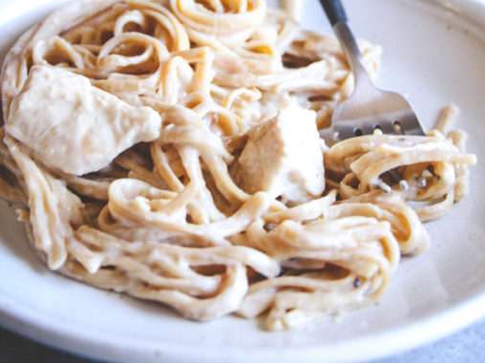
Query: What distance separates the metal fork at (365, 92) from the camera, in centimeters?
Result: About 68.2 centimeters
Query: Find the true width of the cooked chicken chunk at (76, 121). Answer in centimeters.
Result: About 3.4 centimeters
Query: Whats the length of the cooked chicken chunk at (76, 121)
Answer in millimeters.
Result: About 54 millimeters
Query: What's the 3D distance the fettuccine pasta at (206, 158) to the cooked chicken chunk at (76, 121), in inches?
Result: About 2.0 inches
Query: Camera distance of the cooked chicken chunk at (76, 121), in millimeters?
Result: About 627 millimeters
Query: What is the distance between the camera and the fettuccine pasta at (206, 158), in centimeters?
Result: About 64.0 centimeters
